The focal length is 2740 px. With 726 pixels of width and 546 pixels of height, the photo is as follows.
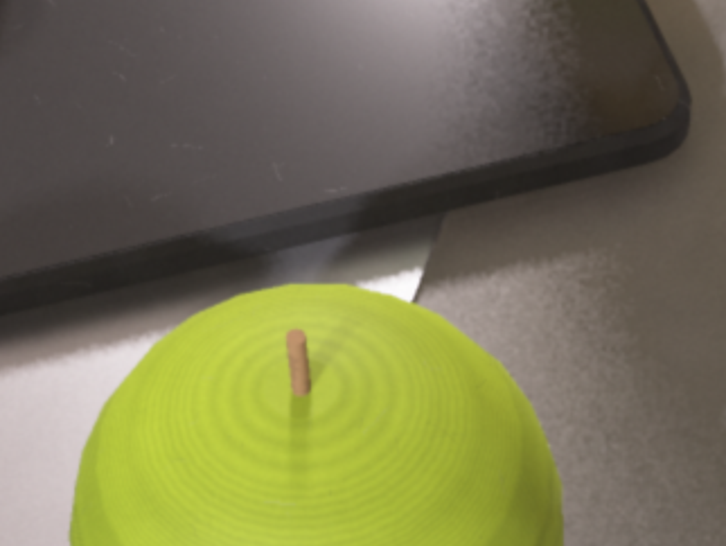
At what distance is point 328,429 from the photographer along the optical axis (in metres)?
0.34

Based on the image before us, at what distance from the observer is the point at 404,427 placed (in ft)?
1.12

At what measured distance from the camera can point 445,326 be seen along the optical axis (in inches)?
14.19

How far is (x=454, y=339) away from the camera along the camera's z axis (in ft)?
1.17

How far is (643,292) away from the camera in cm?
43.0

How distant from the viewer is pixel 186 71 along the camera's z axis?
1.489 feet

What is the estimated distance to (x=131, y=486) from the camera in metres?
0.34

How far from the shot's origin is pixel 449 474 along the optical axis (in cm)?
34.0
